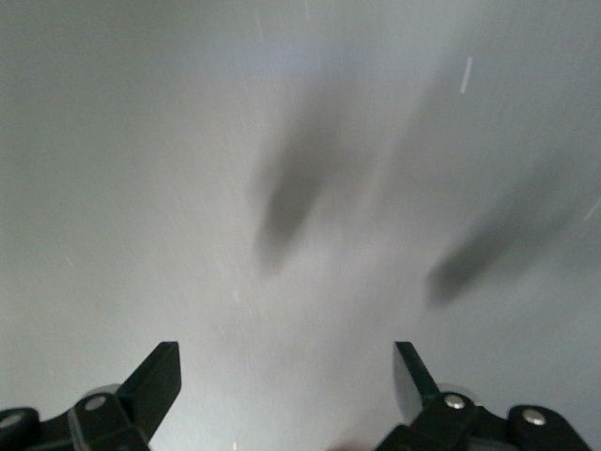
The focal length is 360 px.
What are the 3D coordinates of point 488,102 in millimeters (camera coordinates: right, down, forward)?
(67, -45, 131)

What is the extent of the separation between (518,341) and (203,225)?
159 millimetres

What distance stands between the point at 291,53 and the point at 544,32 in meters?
0.087

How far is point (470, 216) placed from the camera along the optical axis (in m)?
0.148

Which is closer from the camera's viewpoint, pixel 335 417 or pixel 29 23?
pixel 29 23

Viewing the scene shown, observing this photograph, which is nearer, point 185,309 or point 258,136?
point 258,136

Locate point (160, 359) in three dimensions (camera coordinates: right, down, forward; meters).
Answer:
(-0.052, 0.049, 0.132)

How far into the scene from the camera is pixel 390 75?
135mm

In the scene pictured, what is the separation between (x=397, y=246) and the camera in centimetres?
16.2

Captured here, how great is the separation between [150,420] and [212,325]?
85 mm

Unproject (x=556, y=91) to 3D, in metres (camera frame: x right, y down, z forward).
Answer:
(0.088, -0.047, 0.124)

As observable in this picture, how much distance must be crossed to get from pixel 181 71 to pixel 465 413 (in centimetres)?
16.1

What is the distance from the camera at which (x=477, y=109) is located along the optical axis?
0.132 m

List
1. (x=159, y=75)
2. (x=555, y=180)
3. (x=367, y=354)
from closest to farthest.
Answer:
(x=555, y=180) → (x=159, y=75) → (x=367, y=354)

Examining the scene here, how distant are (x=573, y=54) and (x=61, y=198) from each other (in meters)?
0.238

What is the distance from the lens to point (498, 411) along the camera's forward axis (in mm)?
183

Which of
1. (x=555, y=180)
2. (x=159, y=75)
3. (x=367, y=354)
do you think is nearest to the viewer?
(x=555, y=180)

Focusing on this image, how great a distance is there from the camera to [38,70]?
6.67 inches

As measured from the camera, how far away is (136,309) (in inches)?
8.55

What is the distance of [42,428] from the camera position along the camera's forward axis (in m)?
0.100

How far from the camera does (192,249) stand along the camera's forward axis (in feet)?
0.621

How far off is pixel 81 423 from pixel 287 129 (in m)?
0.121

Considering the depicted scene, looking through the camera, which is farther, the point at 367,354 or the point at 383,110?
the point at 367,354
